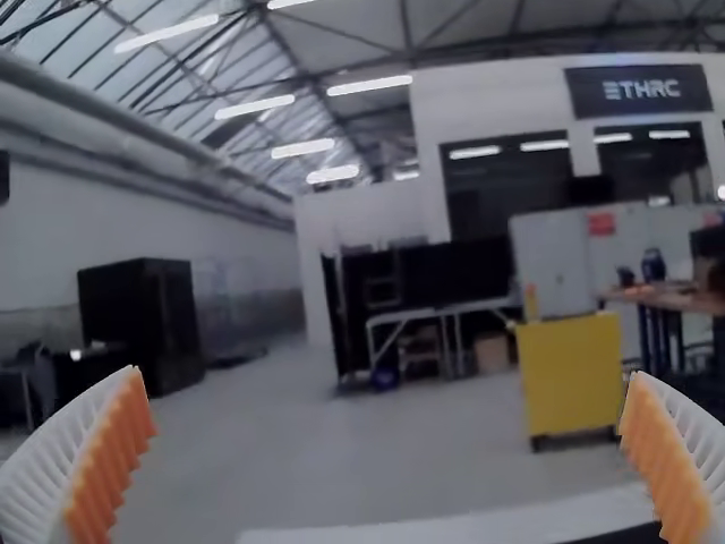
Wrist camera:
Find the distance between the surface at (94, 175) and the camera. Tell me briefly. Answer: Around 5.80 m.
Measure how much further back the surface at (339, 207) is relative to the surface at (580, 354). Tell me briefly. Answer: About 3.96 m further away.
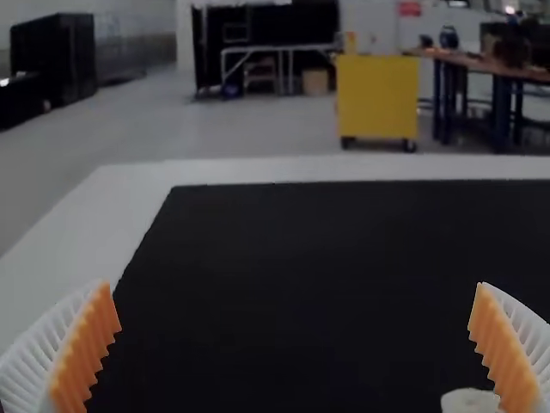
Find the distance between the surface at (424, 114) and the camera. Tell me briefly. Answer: Around 4.90 m.
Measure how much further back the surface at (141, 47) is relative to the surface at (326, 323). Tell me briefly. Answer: About 6.12 m further away.
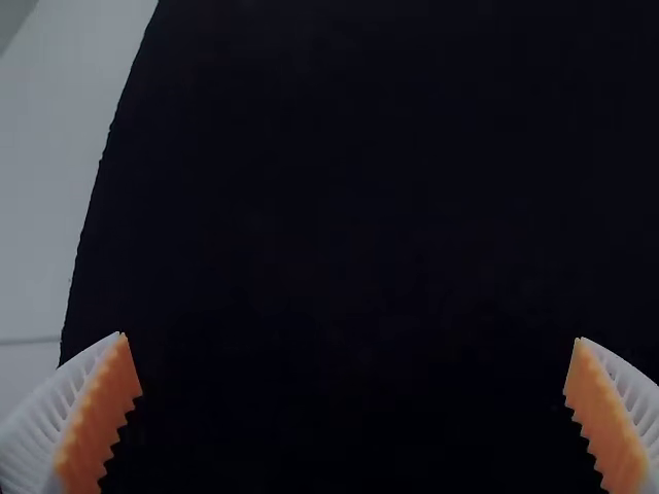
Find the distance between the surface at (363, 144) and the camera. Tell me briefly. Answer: Around 0.33 m.
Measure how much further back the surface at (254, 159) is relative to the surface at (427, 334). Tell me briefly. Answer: About 0.08 m further away.
